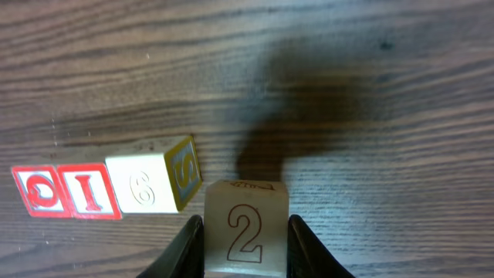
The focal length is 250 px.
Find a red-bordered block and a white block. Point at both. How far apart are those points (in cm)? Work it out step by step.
Red-bordered block: pixel (85, 178), depth ≈ 11.8 cm
White block: pixel (153, 167), depth ≈ 10.7 cm
Difference across the image ≈ 3.7 cm
Depth difference = 11.8 − 10.7 = 1.1 cm
Distance = √(difference across the image² + depth difference²) = √(3.7² + 1.1²) = 3.9 cm
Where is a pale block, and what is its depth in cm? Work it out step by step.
Position in the image: (245, 208)
Edges: (204, 226), (286, 229)
Apparent span = √((286 − 204)² + (229 − 226)²) = 82 px
True span ≈ 2.8 cm
Distance = focal length × true span / apparent span = 250 × 2.8 / 82 = 8.5 cm
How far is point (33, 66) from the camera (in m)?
0.142
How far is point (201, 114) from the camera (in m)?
0.128
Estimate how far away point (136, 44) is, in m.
0.124
